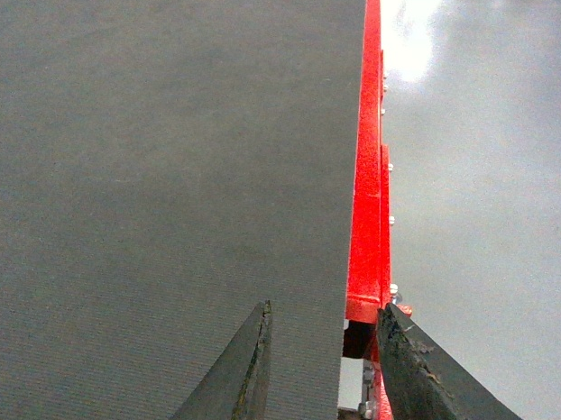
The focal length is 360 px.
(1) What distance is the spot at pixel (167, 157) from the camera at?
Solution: about 17.1 inches
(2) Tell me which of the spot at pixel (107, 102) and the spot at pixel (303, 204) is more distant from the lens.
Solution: the spot at pixel (107, 102)
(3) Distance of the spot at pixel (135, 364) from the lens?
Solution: about 10.5 inches
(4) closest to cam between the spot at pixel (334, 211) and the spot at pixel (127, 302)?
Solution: the spot at pixel (127, 302)
